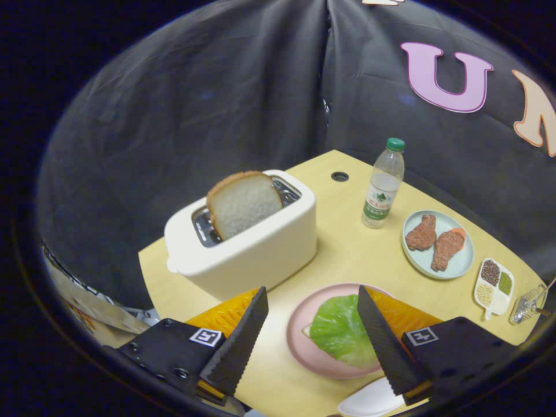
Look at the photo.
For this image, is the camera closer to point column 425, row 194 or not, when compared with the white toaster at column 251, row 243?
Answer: nope
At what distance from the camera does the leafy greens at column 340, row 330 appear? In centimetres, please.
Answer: Somewhere near 21.9 centimetres.
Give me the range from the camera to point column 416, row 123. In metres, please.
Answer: Estimated at 0.406 metres.
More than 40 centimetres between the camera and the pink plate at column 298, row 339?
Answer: nope
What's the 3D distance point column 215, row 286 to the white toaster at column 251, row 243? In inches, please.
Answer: The distance is about 3.6 inches.
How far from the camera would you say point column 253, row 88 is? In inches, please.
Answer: Close to 20.1 inches.
